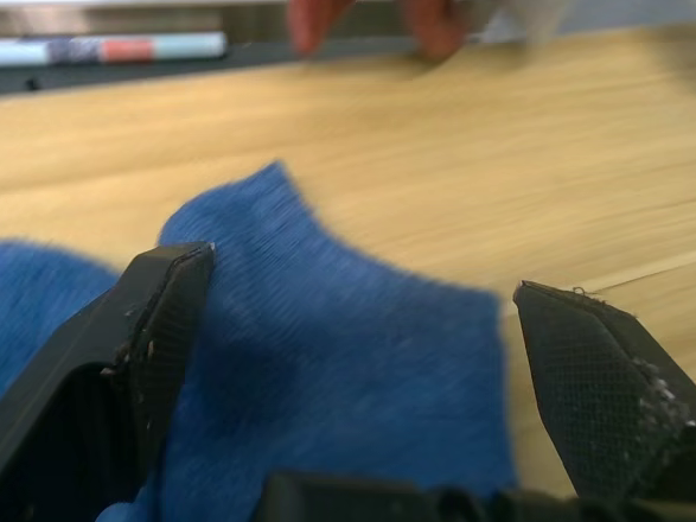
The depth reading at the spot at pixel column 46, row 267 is 113 mm.
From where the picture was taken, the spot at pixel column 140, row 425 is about 66 mm away.
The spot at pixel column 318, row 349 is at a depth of 112 mm.
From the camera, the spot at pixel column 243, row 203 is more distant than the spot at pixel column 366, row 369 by 23 mm.
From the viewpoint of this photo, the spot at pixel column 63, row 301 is 108 mm away.
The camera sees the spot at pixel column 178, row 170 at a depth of 151 mm.
